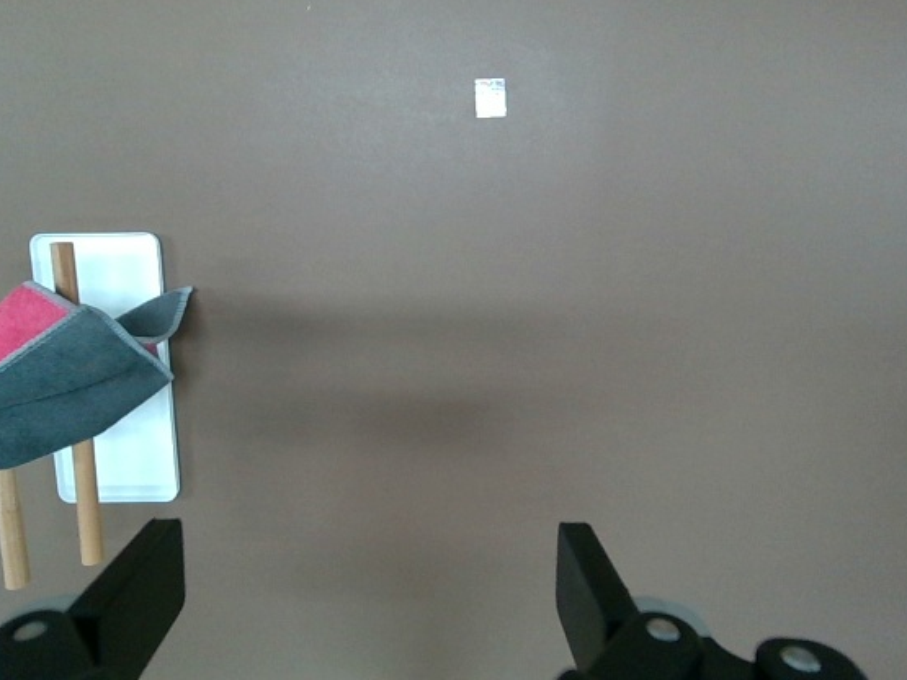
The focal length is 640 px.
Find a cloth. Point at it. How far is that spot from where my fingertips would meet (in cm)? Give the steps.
Where the fingertips would meet: pixel (373, 534), depth ≈ 16.4 cm
Cloth: pixel (46, 370), depth ≈ 40.5 cm
Ahead = object depth - fingertip depth = 40.5 - 16.4 = 24.1 cm
Right of the fingertips ≈ -22.6 cm
Down from the fingertips ≈ -1.4 cm
Total distance = √(ahead² + right² + down²) = √(24.1² + (-22.6)² + (-1.4)²) = 33.1 cm
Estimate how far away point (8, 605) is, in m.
0.593
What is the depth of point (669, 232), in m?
0.540
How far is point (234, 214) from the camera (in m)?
0.533
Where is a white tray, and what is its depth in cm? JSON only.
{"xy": [120, 263], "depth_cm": 53.4}
